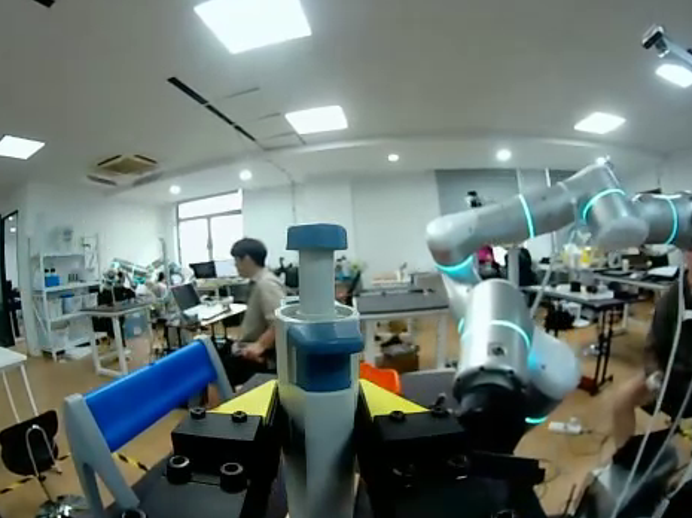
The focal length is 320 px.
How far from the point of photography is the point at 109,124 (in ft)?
7.527

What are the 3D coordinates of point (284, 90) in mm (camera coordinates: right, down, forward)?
(-525, -1550, 2560)

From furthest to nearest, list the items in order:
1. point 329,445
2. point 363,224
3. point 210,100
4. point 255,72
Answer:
point 363,224
point 210,100
point 255,72
point 329,445

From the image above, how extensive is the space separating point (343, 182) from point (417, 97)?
9.071ft

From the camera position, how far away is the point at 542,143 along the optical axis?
3867 millimetres

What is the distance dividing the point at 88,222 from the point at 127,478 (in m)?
4.362

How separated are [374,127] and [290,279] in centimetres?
217.4

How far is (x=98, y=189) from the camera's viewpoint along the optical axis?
4006 millimetres

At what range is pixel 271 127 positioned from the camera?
3388mm

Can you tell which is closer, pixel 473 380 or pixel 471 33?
pixel 473 380

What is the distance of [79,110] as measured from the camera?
1.846 m

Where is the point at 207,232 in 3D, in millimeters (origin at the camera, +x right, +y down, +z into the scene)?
(-2704, -524, 5787)

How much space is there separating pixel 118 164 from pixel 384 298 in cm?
379.7

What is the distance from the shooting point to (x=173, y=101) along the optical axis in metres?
2.316

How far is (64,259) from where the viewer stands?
3.250m

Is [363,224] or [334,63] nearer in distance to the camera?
[334,63]

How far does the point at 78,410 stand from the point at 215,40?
228.1cm

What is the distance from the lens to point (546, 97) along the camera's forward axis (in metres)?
2.607

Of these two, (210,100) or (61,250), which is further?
(61,250)

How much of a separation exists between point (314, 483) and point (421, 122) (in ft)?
13.244

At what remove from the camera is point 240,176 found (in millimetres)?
4906

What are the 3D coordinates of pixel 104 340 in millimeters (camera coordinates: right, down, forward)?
(-3501, 1190, 3534)

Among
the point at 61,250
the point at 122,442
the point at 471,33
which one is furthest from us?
the point at 61,250
